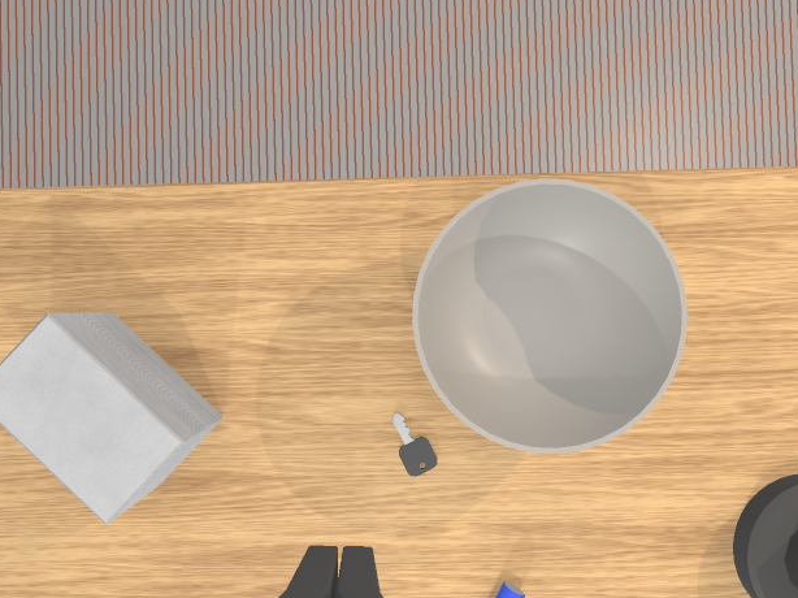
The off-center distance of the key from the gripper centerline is 1.0 in to the right.
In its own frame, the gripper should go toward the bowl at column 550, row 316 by 4.3 in to the right and 2.0 in up.
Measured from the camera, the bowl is 16.7 in away.
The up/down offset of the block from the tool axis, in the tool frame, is 0.4 in up.
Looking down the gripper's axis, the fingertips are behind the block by 7.0 in.
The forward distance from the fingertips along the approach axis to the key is 10.1 in.
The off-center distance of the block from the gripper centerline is 5.1 in to the left.
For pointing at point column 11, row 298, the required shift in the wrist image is up.
